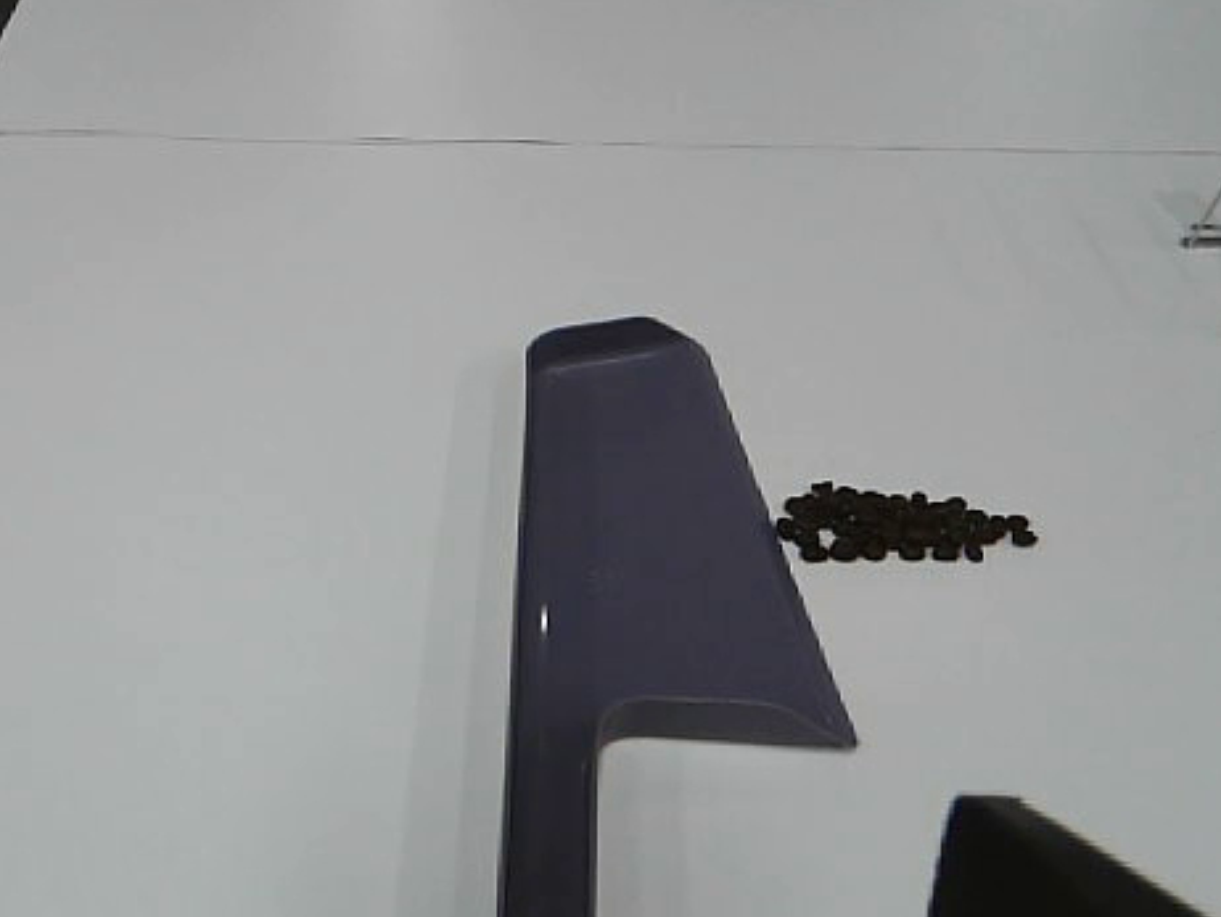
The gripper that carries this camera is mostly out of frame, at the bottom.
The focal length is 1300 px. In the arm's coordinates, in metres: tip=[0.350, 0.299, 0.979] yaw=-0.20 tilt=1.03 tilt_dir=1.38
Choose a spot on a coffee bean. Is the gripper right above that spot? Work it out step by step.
Coffee bean: pixel (905, 521)
Spot straight below the gripper: below the image
Gap right in the image ≈ 0.178 m
Gap up in the image ≈ 0.268 m
Image right, in the arm's axes = (cos(yaw), sin(yaw)) = (cos(-0.20), sin(-0.20)) = (0.980, -0.199)
Image up, in the arm's axes = (-sin(yaw), cos(yaw)) = (0.199, 0.980)
Move = gap right × image right + gap up × image up = 0.178 × (0.980, -0.199) + 0.268 × (0.199, 0.980) = (0.228, 0.227) m
Goal = tip + move = (0.350, 0.299) + (0.228, 0.227) = (0.578, 0.526) m
Distance to move = √(0.228² + 0.227²) = 0.322 m
Lined up (within 0.02 m)? 0.322 ≥ 0.02, so no
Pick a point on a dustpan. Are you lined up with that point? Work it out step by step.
Dustpan: pixel (654, 574)
Spot straight below the gripper: below the image
Gap right in the image ≈ 0.078 m
Gap up in the image ≈ 0.236 m
Image right, in the arm's axes = (cos(yaw), sin(yaw)) = (cos(-0.20), sin(-0.20)) = (0.980, -0.199)
Image up, in the arm's axes = (-sin(yaw), cos(yaw)) = (0.199, 0.980)
Move = gap right × image right + gap up × image up = 0.078 × (0.980, -0.199) + 0.236 × (0.199, 0.980) = (0.123, 0.216) m
Goal = tip + move = (0.350, 0.299) + (0.123, 0.216) = (0.473, 0.515) m
Distance to move = √(0.123² + 0.216²) = 0.249 m
Lined up (within 0.02 m)? 0.249 ≥ 0.02, so no
